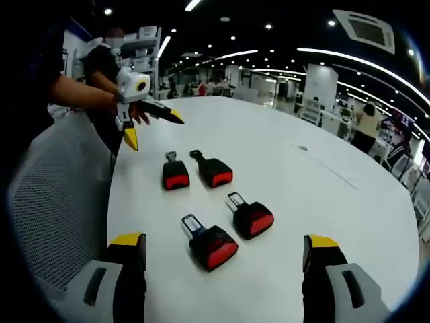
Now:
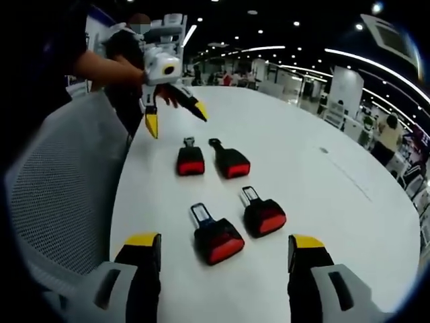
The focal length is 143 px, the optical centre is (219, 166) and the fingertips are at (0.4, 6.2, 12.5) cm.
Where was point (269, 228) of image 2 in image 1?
[258, 229]
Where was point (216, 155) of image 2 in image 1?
[199, 166]
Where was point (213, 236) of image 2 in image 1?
[207, 243]
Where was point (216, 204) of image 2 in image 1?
[205, 213]
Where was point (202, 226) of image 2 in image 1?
[195, 236]
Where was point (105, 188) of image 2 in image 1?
[95, 209]
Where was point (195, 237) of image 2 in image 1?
[190, 247]
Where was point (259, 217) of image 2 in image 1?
[248, 220]
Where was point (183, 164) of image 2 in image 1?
[169, 179]
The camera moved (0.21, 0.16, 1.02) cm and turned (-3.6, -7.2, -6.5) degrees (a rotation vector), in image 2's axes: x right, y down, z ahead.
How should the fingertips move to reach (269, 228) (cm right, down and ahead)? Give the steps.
Same point in image 1: (258, 229)
Lens distortion: too large to triangulate
Estimated depth ≈ 17.1 cm
Right of the camera ≈ 6.7 cm
Down from the camera ≈ 8.4 cm
From the fingertips = (right, down, depth) − fingertips = (6.7, 8.4, 17.1) − (0.4, 6.2, 12.5) = (6.3, 2.2, 4.6) cm
Would closing now pinch that exact spot? no
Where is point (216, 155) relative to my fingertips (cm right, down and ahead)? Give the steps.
Same point in image 1: (199, 166)
Lens distortion: small
Corrected for the turn = (199, 166) rotated by (3.6, 7.2, 6.5) degrees = (218, 156)
Shift in x = 218 − 216 = 2 px, too small to triangulate
Estimated depth ≈ 29.6 cm
Right of the camera = (x − centre x) × depth ÷ focal length = (216 − 219) × 29.6 ÷ 143 = -0.6 cm
Down from the camera = (y − centre y) × depth ÷ focal length = (155 − 166) × 29.6 ÷ 143 = -2.3 cm
From the fingertips = (right, down, depth) − fingertips = (-0.6, -2.3, 29.6) − (0.4, 6.2, 12.5) = (-1.0, -8.5, 17.1) cm
Would closing now pinch that exact spot? no
